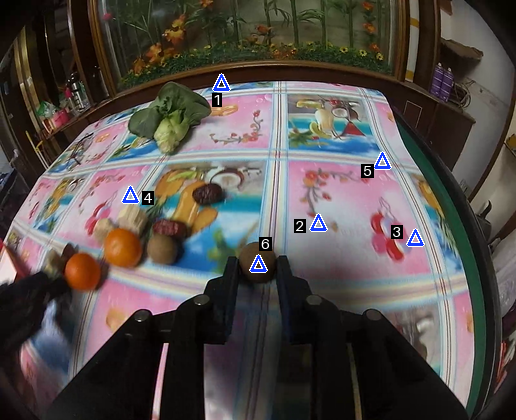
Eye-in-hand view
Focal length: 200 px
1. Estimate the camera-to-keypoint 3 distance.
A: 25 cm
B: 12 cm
B
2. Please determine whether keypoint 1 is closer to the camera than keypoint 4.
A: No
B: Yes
A
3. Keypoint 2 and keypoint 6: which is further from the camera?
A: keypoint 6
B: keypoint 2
B
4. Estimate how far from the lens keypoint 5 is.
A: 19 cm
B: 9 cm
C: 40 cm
A
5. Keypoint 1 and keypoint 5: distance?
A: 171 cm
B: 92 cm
B
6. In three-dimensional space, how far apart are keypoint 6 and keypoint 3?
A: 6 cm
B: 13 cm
B
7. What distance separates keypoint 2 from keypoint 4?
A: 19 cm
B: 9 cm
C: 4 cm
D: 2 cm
A
